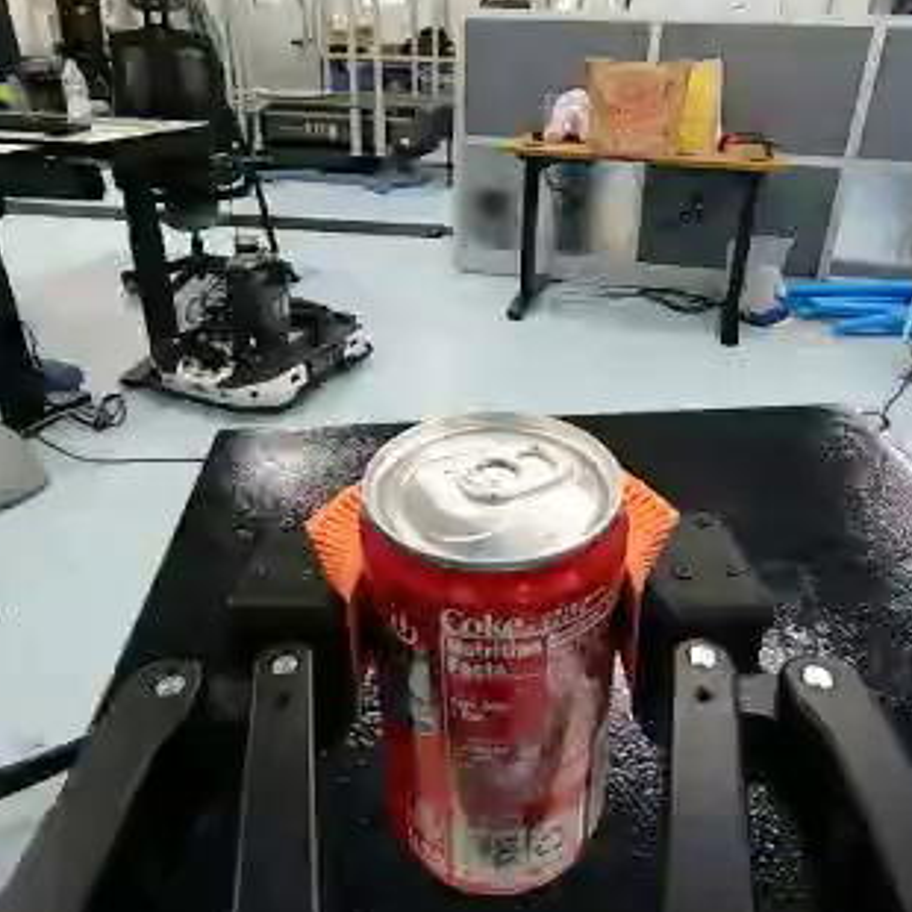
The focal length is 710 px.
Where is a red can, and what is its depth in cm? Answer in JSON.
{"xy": [489, 507], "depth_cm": 14.4}
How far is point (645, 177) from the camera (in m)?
3.238
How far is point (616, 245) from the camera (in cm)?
339.6
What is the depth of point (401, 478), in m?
0.150
